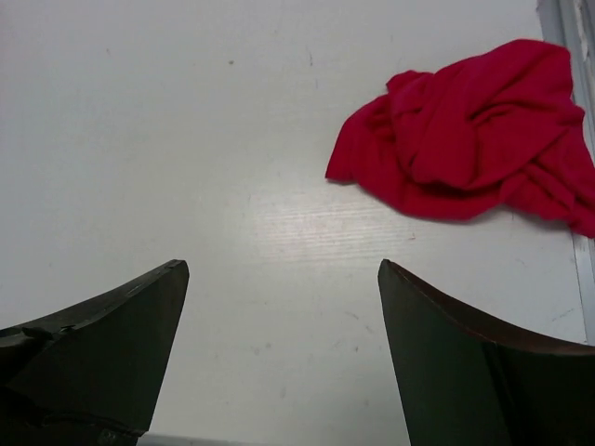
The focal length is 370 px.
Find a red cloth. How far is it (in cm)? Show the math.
Pixel: (476, 135)
Endpoints: (458, 218), (478, 56)
Span in pixels = √((478 - 458)² + (218 - 56)²) = 163 px
Actual span ≈ 16.9 cm
Distance = focal length · actual span / span in pixels = 370 · 16.9 / 163 = 38.4 cm
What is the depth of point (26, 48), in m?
0.590
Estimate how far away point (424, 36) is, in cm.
45.5
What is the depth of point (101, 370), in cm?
8.5
